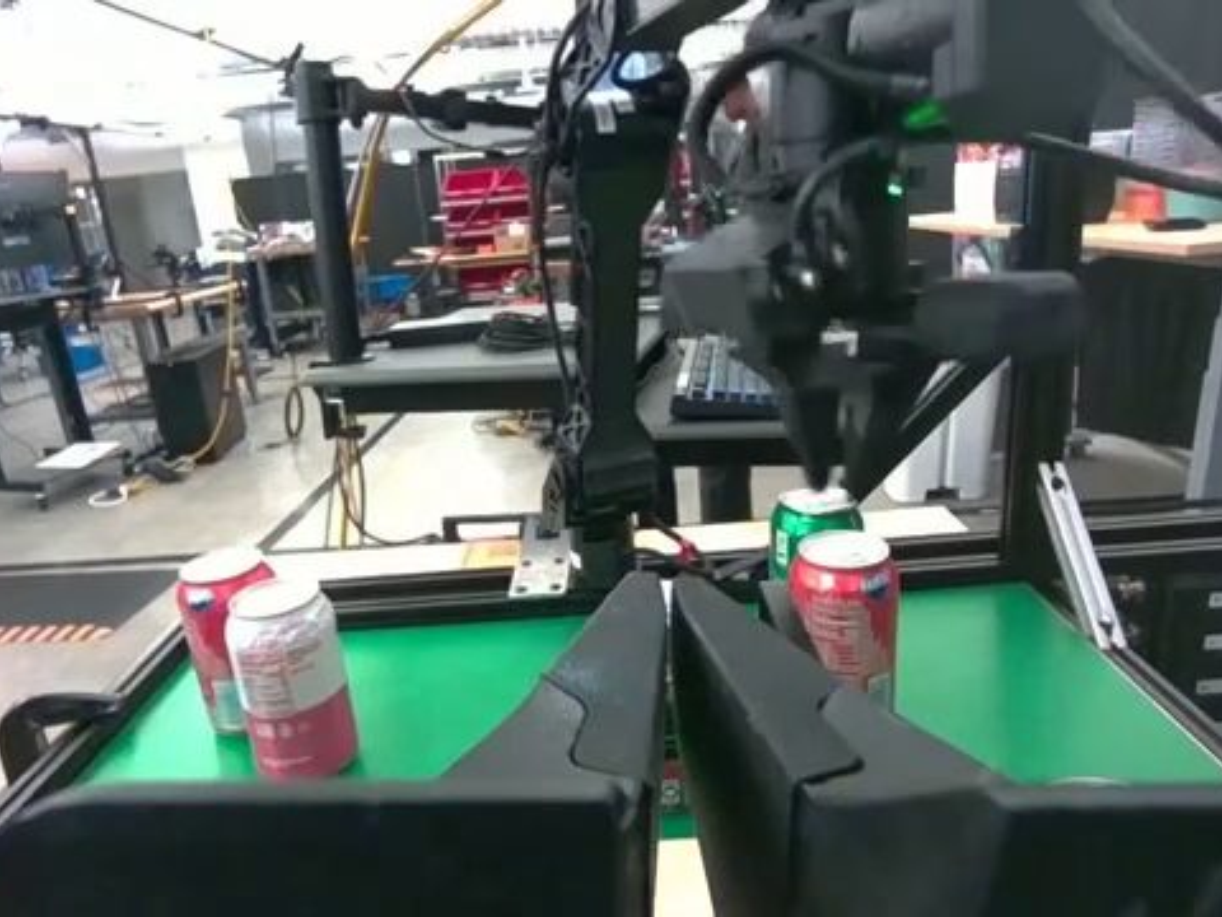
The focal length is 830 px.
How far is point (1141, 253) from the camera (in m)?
1.927
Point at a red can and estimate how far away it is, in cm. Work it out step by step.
Position in the image: (846, 574)
Edge pixels: (803, 620), (897, 620)
Apparent size = 897 - 803 = 94 px
Actual size ≈ 5.4 cm
Distance = focal length × actual size / apparent size = 830 × 5.4 / 94 = 47.7 cm
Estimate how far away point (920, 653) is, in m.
0.613
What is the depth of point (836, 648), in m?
0.493
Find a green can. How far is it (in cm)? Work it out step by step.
Position in the image: (813, 510)
Edge pixels: (769, 545), (848, 494)
Apparent size = √((848 - 769)² + (545 - 494)²) = 94 px
Actual size ≈ 6.6 cm
Distance = focal length × actual size / apparent size = 830 × 6.6 / 94 = 58.3 cm
